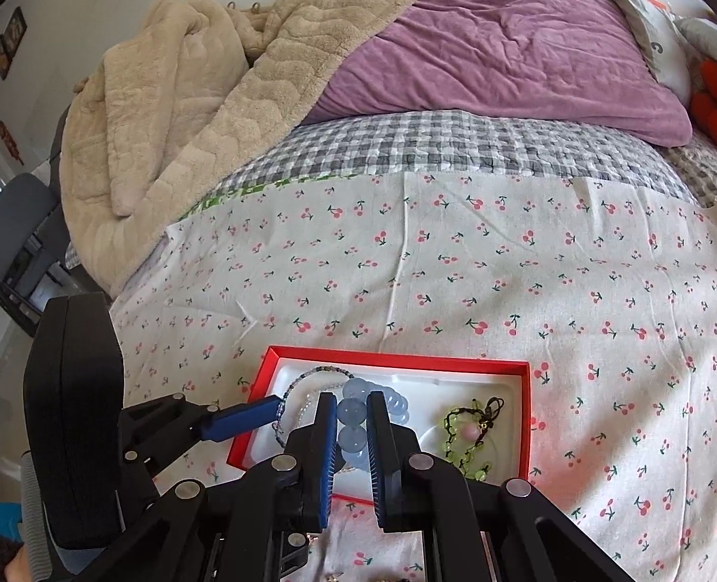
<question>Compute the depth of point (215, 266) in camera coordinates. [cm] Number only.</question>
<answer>37.3</answer>
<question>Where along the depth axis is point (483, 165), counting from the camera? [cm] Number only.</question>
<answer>33.3</answer>
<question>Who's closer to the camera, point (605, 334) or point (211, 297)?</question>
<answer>point (605, 334)</answer>
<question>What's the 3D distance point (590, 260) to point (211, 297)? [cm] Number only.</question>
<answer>40.5</answer>
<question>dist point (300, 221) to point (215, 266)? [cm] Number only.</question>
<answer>12.2</answer>
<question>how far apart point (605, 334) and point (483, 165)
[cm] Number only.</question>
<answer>23.1</answer>
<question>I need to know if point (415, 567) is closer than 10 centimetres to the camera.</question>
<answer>nope</answer>
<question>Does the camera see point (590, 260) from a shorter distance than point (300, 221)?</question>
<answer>yep</answer>
